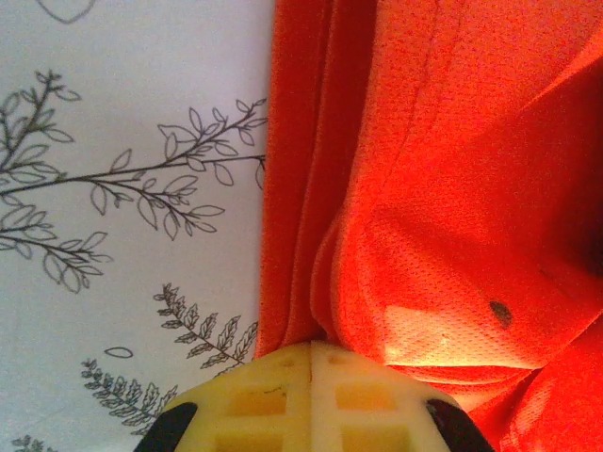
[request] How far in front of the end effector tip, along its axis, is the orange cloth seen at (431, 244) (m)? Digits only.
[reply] 0.010
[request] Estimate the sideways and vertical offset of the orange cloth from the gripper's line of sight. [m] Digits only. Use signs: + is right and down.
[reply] +0.029, -0.029
